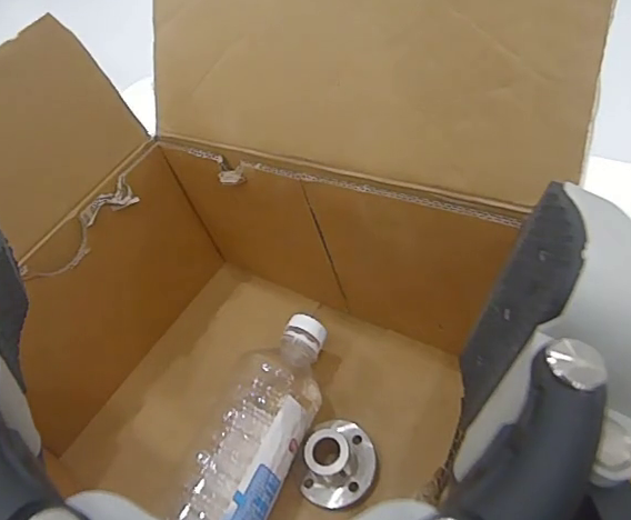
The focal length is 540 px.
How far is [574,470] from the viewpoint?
0.246 ft

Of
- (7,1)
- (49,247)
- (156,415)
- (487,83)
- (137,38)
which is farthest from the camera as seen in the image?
(7,1)

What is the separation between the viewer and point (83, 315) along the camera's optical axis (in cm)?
40.1

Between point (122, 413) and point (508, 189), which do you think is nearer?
point (508, 189)

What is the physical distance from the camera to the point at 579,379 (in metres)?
0.081

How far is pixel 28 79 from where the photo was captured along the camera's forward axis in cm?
33.5

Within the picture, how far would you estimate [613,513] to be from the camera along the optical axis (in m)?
0.085

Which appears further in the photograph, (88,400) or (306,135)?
(88,400)

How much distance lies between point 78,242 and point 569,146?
1.056ft

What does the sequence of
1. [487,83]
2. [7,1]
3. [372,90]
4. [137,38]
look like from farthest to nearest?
1. [7,1]
2. [137,38]
3. [372,90]
4. [487,83]

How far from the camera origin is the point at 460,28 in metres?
0.248

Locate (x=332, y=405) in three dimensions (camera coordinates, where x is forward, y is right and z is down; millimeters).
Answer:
(401, 9, 103)

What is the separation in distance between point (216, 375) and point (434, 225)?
236 millimetres

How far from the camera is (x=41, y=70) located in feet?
1.116

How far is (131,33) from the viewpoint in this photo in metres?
2.552

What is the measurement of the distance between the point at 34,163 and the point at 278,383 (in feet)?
0.734

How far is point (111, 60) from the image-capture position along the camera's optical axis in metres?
2.409

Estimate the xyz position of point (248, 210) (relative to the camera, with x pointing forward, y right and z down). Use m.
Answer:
(0.398, -0.053, -0.037)

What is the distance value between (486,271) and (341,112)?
0.387 feet

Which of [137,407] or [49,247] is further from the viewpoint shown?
[137,407]

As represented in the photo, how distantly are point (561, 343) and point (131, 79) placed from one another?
95.20 inches

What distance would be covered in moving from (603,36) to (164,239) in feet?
1.128

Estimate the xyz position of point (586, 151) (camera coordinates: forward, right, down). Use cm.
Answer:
(23.6, 11.6, -4.7)
